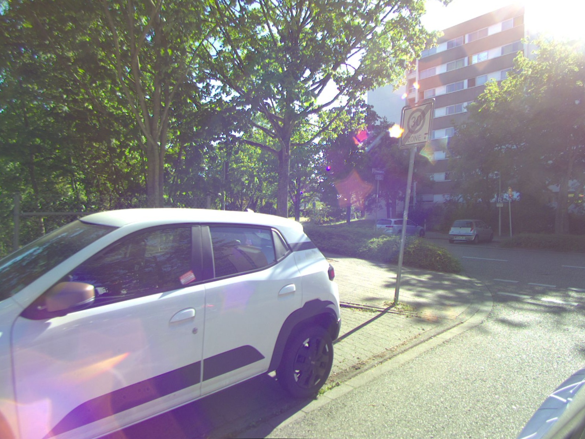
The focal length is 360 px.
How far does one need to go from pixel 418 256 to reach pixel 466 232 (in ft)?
44.9

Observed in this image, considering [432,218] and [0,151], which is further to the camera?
[432,218]

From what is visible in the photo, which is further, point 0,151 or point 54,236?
point 0,151

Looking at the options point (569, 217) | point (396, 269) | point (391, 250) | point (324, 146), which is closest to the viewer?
point (396, 269)

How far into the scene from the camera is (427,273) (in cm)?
903

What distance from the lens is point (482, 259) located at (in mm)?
12774

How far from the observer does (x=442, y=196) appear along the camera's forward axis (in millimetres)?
51626

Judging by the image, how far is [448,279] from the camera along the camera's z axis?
8.47 meters

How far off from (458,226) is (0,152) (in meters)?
22.8

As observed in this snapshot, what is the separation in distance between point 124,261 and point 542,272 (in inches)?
422

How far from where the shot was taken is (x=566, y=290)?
764cm

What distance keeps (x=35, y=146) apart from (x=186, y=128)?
2.83 metres

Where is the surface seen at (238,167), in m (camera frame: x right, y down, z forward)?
(-7.47, -6.82, 49.35)

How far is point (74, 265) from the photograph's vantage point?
2897 mm

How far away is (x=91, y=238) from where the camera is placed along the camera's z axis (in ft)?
6.99

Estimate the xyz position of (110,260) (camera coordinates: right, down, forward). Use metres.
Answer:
(-1.51, 0.33, 2.93)

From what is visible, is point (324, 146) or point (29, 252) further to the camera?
point (324, 146)

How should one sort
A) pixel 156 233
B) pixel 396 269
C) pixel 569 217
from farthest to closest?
pixel 569 217 > pixel 396 269 > pixel 156 233

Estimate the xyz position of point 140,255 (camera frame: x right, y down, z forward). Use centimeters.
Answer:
(-129, 29, 300)

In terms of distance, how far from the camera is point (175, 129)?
7202 mm

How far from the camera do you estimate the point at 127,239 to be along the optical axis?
215 centimetres

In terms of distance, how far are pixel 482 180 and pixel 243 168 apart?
26.0 m

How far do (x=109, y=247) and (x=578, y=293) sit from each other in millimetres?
8484
